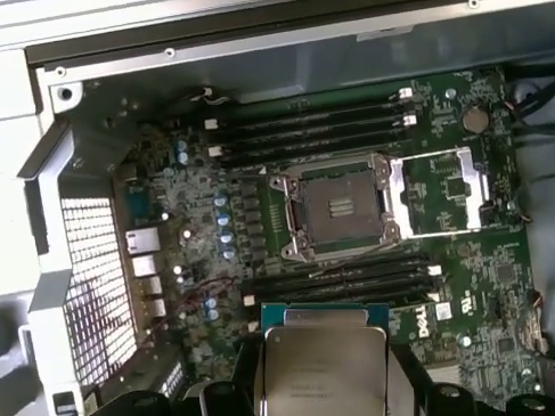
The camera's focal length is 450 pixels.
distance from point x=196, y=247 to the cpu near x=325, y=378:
22 centimetres
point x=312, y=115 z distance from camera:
35 centimetres
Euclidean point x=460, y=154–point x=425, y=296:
11 centimetres
